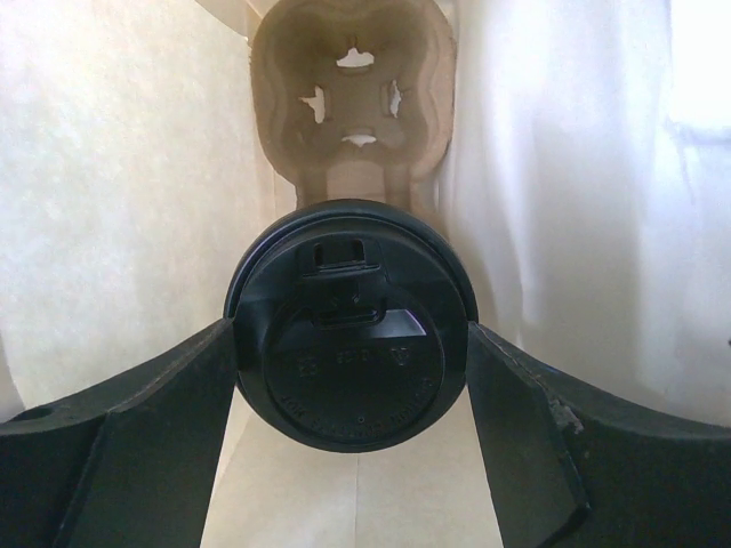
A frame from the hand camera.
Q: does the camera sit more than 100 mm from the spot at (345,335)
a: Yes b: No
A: a
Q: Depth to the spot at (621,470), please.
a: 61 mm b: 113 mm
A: a
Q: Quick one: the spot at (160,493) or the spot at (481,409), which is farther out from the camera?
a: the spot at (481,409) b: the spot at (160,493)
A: a
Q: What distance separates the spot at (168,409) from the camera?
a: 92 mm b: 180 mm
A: a
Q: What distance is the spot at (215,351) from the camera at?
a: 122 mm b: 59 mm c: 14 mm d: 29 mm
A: a
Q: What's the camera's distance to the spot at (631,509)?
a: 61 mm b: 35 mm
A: a
